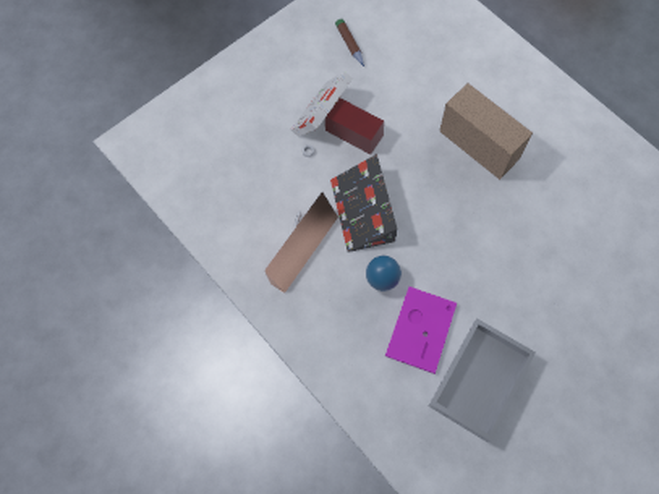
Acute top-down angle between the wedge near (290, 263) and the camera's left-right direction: 56°
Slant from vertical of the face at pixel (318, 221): 20°
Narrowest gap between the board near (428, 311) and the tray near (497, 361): 0.5 inches
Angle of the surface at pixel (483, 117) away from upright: 90°
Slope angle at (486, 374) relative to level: 0°
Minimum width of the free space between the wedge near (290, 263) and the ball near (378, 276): 3.7 inches
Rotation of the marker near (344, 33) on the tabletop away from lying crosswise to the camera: 66°
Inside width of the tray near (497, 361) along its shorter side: 3.4 inches
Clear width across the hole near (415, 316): 0.9 inches
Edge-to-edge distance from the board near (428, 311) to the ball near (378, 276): 0.8 inches
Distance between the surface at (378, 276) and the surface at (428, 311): 4.0 inches
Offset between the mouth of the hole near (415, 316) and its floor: 0.2 inches
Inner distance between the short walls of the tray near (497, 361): 5.3 inches
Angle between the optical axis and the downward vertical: 19°
